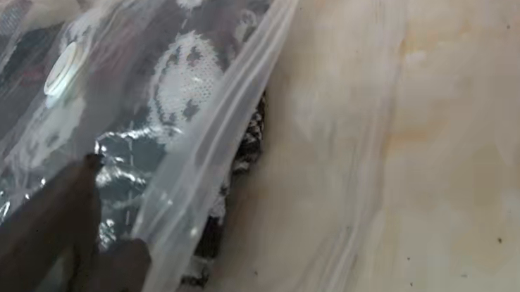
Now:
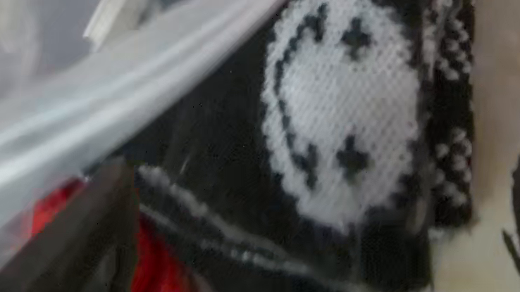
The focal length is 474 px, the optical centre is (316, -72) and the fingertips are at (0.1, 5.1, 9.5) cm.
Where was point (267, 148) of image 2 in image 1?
[150, 127]
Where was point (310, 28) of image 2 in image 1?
[172, 60]
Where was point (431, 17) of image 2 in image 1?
[233, 46]
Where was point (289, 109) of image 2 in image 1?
[161, 103]
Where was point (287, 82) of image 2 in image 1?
[160, 90]
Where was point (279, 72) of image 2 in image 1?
[156, 89]
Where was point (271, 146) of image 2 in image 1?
[152, 125]
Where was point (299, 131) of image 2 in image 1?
[166, 110]
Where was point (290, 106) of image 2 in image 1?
[161, 101]
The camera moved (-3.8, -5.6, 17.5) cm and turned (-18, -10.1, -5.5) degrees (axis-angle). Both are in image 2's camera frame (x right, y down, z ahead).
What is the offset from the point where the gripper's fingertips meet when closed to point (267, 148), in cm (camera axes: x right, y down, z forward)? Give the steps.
Match in image 1: (150, 127)
Lens distortion: small
Corrected for the turn = (150, 127) rotated by (18, 10.1, 5.5) degrees = (238, -48)
Disparity in y = -48 - 148 = -196 px
Pixels from centre = -48 - (-72) = 24 px
Depth = (focal length · move down - pixels from centre · move ahead) / disparity = (474 · (-5.6) - 24 · 17.5) / (-196) = (-2654.4 - 420) / (-196) = -3074.4 / (-196) = 15.7 cm
Right of the camera ≈ -1.6 cm
Down from the camera ≈ 6.8 cm
Offset = (right, down, depth) - fingertips = (-1.6, 6.8, 15.7) - (0.1, 5.1, 9.5) = (-1.7, 1.7, 6.2) cm
Between the fingers? no
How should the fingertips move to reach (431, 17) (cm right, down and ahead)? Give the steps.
Match in image 1: (233, 46)
Lens distortion: small, but non-square pixels can throw off triangulation
Estimated depth ≈ 16.2 cm
Right of the camera ≈ 3.9 cm
Down from the camera ≈ 2.8 cm
Offset = (right, down, depth) - fingertips = (3.9, 2.8, 16.2) - (0.1, 5.1, 9.5) = (3.8, -2.3, 6.7) cm
Between the fingers? no
